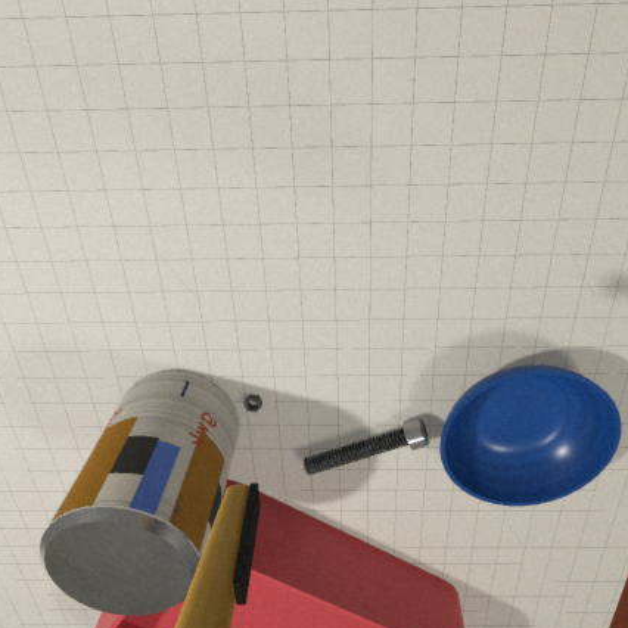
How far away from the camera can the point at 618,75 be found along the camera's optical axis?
0.24 metres

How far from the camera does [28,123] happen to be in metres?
0.27

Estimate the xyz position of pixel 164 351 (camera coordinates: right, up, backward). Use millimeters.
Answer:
(-88, -22, -326)

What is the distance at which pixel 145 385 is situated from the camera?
1.048 feet

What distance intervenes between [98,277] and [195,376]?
7.7 cm

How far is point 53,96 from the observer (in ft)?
0.86

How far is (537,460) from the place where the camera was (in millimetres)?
339

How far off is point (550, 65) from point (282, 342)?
194mm

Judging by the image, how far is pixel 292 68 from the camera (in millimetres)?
249

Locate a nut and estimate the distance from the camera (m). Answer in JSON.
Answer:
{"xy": [251, 406], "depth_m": 0.340}

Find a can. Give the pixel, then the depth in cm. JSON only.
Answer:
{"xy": [145, 497], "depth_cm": 24.6}

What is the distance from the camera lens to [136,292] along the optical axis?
30.8 cm

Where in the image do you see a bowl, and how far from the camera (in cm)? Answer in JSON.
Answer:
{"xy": [529, 435], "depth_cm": 33.7}

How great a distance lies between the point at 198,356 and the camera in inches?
12.84

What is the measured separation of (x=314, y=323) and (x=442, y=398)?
3.67 inches

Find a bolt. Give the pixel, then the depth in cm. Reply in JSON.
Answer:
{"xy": [369, 447], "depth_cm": 33.6}

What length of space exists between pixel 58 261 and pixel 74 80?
0.311 feet

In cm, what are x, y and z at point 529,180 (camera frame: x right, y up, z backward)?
(10.6, 6.5, -26.6)
